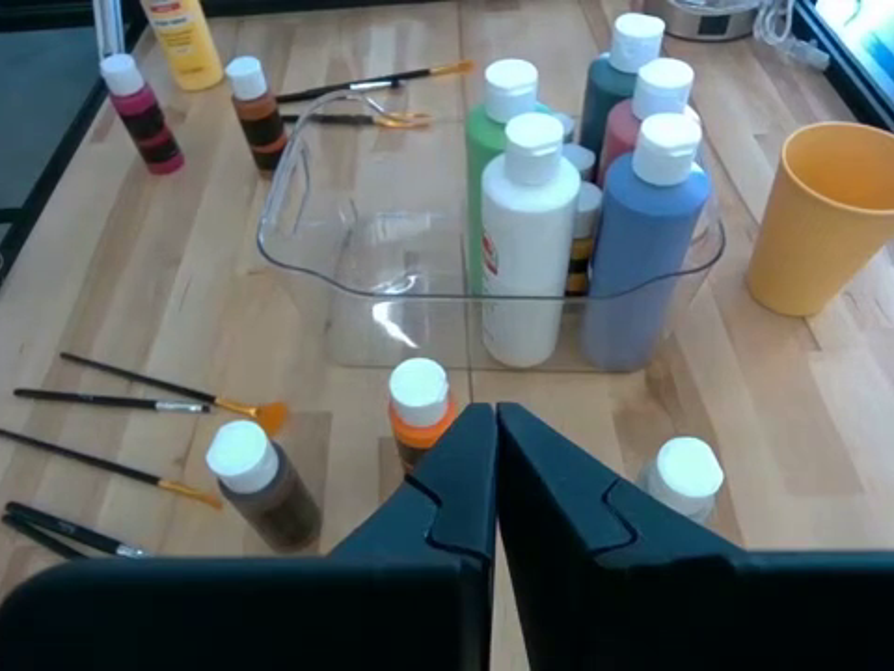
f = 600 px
To pick up the blue bottle at (656, 185), how wide is it across?
(a) 14.2 cm
(b) 25.5 cm
(c) 4.4 cm
(d) 7.9 cm
c

How wide is the orange cup, so I know how far to open the claw?
(a) 10.8 cm
(b) 7.6 cm
b

What's the minimum gripper opening that fits around the dark bottle at (261, 485)?
(a) 4.6 cm
(b) 3.1 cm
b

Estimate depth: the dark bottle at (261, 485).
(a) 15.9 cm
(b) 9.5 cm
(c) 5.6 cm
(d) 26.7 cm
d

Along the viewing direction, how far away is the white bottle at (531, 178)?
(a) 28.0 cm
(b) 16.5 cm
(c) 9.7 cm
a

